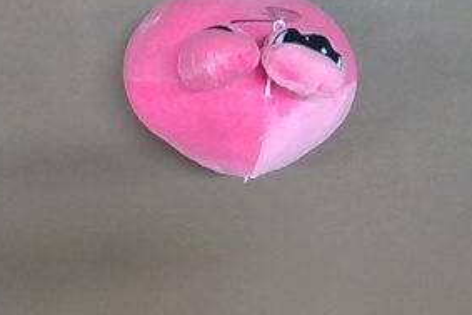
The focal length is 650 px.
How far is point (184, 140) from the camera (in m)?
0.512
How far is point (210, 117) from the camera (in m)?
0.470
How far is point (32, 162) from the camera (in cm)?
61.9
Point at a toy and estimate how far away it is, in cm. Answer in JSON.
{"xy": [241, 99], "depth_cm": 45.0}
